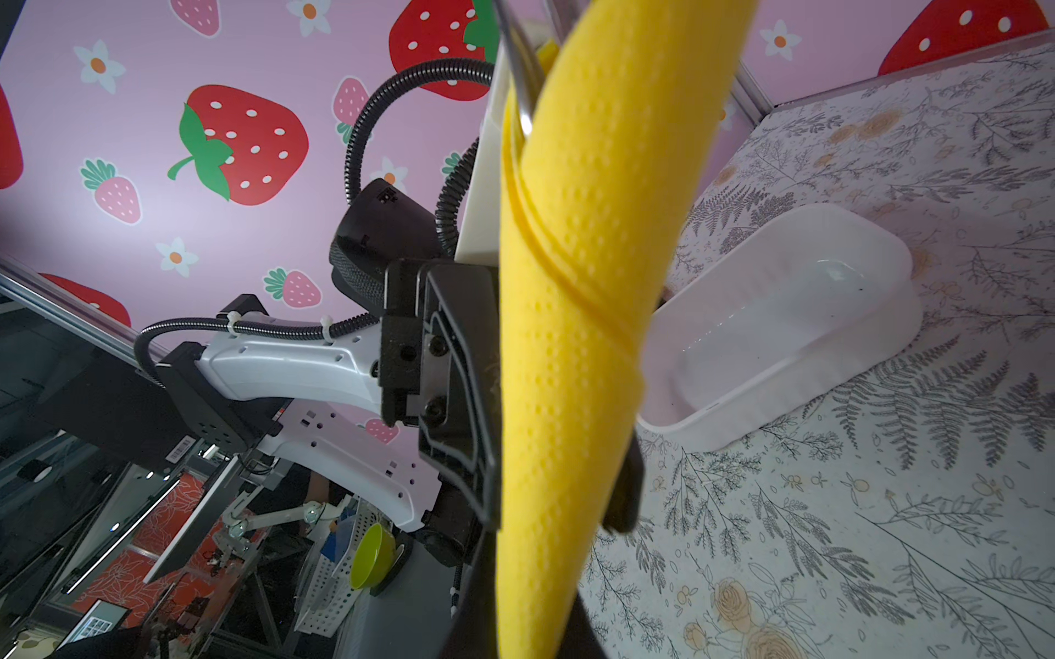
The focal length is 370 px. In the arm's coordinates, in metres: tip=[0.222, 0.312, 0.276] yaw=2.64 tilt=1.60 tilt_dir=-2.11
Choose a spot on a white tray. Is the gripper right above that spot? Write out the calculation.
White tray: pixel (771, 393)
Spot straight below the gripper: below the picture
Gap right in the picture ≈ 0.078 m
Gap up in the picture ≈ 0.186 m
Picture right, in the arm's axes = (cos(yaw), sin(yaw)) = (cos(2.64), sin(2.64)) = (-0.877, 0.481)
Picture up, in the arm's axes = (-sin(yaw), cos(yaw)) = (-0.481, -0.877)
Move = gap right × picture right + gap up × picture up = 0.078 × (-0.877, 0.481) + 0.186 × (-0.481, -0.877) = (-0.158, -0.126) m
New position = tip + move = (0.222, 0.312) + (-0.158, -0.126) = (0.064, 0.186) m
Distance to move = √((-0.158)² + (-0.126)²) = 0.202 m
Lined up (within 0.02 m)? 0.202 ≥ 0.02, so no
